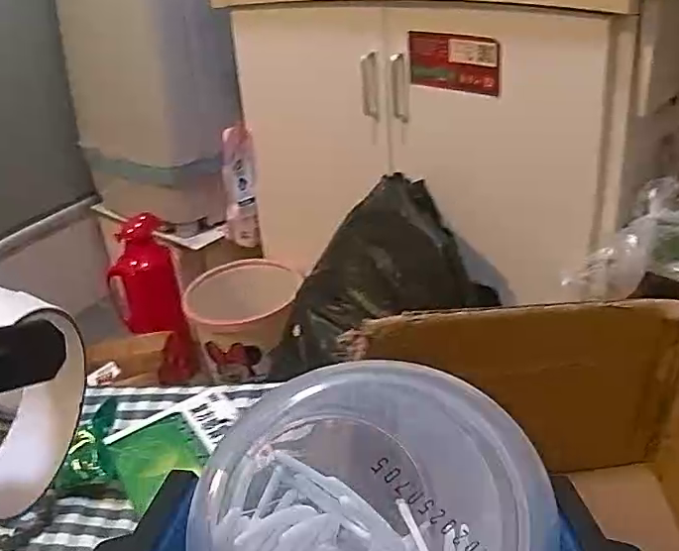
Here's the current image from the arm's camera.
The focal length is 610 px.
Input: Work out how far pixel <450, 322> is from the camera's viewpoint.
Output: Roughly 35.0 centimetres
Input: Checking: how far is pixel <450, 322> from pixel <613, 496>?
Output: Roughly 18.6 centimetres
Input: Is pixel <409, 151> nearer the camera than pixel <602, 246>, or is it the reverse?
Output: Pixel <602, 246>
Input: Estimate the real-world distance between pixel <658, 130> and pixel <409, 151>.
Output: Roughly 36.5 centimetres
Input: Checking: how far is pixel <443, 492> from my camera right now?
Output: Roughly 9.6 centimetres
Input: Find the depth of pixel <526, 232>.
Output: Roughly 82.1 centimetres
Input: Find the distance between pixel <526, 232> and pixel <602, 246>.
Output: Roughly 11.0 centimetres
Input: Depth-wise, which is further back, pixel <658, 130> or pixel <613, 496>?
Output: Pixel <658, 130>
